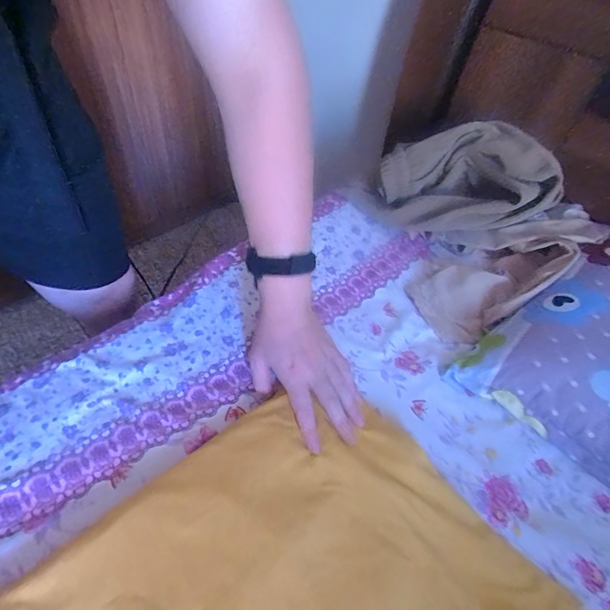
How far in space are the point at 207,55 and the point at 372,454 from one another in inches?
16.03

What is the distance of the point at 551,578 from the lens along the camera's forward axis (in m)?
0.364

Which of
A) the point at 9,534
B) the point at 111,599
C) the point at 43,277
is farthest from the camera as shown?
the point at 43,277

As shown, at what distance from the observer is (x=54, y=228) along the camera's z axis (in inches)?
22.87

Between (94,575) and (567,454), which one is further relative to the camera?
(567,454)

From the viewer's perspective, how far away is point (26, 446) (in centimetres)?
41.2

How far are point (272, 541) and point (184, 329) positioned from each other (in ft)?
0.946

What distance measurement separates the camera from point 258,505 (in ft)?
1.185

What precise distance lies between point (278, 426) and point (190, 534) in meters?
0.127

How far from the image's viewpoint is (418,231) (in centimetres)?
67.6

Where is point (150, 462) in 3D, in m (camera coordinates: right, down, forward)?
(-0.164, 0.166, 0.408)

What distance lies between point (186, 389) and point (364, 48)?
1.085 m

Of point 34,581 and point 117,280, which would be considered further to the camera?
point 117,280

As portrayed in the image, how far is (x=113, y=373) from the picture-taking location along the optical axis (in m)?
0.478

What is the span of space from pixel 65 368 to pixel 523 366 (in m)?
0.560

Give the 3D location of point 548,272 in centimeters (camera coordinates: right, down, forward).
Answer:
(35.8, -4.8, 57.7)

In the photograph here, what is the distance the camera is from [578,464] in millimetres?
436

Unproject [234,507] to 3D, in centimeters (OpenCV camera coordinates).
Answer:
(-6.5, 18.5, 35.6)

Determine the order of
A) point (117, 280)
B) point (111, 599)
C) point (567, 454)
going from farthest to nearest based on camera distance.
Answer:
point (117, 280) → point (567, 454) → point (111, 599)

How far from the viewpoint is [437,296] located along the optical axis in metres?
0.589

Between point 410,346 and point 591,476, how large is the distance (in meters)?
0.238

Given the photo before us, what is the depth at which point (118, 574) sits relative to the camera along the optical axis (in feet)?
1.039

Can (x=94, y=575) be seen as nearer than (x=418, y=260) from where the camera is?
Yes
